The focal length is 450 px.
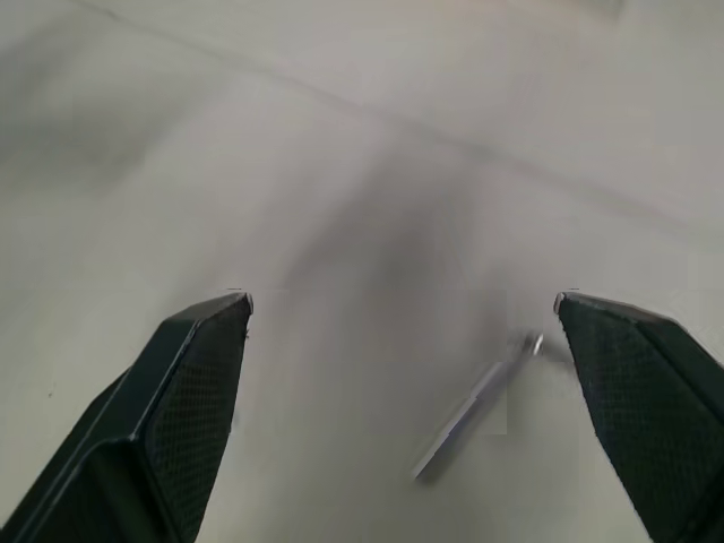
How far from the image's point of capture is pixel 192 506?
69 mm

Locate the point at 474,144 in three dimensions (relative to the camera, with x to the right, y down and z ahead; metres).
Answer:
(0.058, -0.063, 0.221)

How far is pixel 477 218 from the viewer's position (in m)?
0.20

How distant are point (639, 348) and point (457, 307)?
10.1cm

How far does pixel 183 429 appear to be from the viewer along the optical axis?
66mm

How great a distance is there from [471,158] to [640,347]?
0.522 ft

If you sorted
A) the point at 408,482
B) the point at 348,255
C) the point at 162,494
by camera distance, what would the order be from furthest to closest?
1. the point at 348,255
2. the point at 408,482
3. the point at 162,494

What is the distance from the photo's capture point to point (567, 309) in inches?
3.88

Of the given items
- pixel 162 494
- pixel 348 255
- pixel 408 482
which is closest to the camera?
pixel 162 494

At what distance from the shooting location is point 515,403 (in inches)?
5.80

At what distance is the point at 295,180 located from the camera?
215mm

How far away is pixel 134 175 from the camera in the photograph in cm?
22.7

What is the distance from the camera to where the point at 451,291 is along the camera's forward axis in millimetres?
178

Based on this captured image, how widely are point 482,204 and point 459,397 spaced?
0.299ft

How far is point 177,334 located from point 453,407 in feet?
0.35

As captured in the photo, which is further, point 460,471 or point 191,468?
point 460,471

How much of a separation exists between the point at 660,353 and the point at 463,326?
10.0 cm

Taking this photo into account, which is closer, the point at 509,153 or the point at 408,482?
the point at 408,482

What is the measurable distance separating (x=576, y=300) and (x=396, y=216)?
0.11 m

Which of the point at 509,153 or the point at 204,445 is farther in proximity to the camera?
the point at 509,153

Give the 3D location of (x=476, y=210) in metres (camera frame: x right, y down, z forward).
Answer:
(0.053, -0.027, 0.200)

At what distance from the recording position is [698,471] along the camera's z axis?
6.0 centimetres

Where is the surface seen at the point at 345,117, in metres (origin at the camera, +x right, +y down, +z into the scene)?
(-0.007, -0.081, 0.236)
